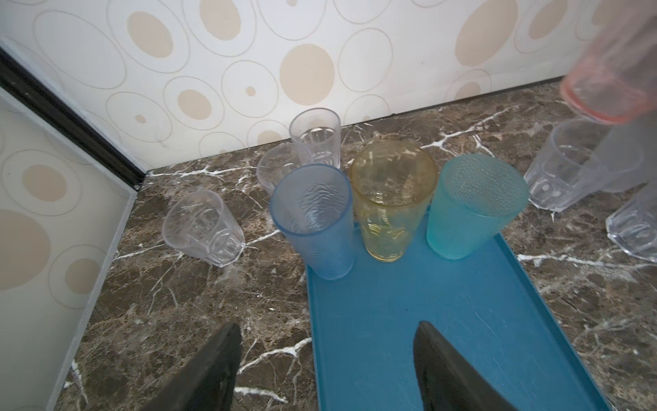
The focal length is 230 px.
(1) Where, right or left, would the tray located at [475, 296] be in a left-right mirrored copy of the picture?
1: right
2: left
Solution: 2: left
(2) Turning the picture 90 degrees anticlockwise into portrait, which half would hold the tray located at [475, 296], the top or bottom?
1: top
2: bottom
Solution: 1: top
